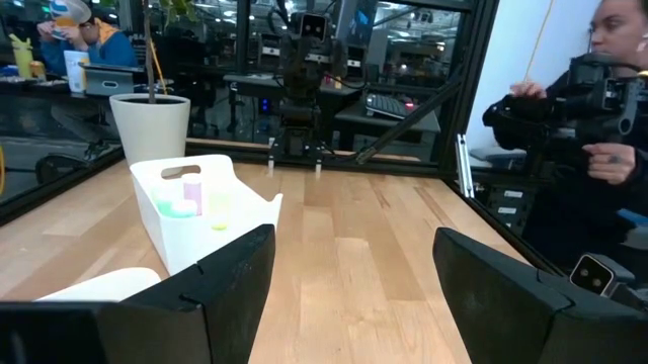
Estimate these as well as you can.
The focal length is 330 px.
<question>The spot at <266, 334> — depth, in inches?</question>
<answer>11.8 in</answer>
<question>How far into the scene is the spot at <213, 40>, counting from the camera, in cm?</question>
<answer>263.0 cm</answer>
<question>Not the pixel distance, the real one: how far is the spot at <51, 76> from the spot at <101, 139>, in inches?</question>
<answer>22.6 in</answer>
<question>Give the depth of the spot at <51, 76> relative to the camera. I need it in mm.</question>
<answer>1934 mm</answer>
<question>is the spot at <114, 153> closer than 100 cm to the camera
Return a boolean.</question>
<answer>True</answer>
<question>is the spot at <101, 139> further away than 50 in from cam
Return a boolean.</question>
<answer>True</answer>
